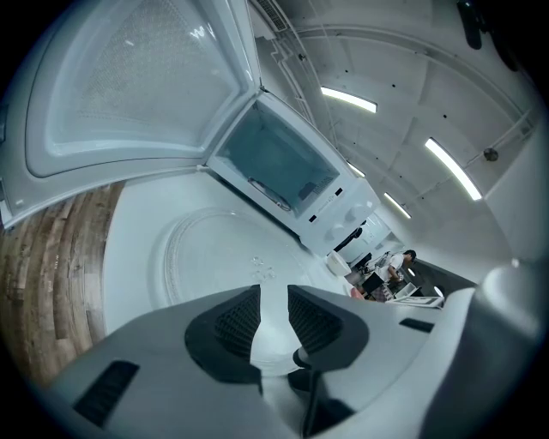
what depth is the spot at (307, 213) at 34.5 cm
Guess how far the spot at (356, 205) is from the lens. 29.5 cm
Tell me the distance from the viewpoint to the spot at (286, 217). 35.1 cm
Camera-to-spot at (380, 243) range? 417.1 cm
